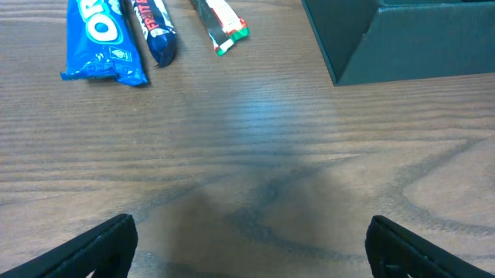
Which direction, right or left, in the camera's frame, would you tell someone to slide the gripper so it sits level with the blue Oreo pack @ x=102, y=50 side to side? -> left
If the camera pans left, does the blue Oreo pack leave the frame earlier or later than whatever is at the centre right now? -> later
Is the blue packet @ x=157, y=27 in the direction the gripper goes when it moves right in the camera image? -> no
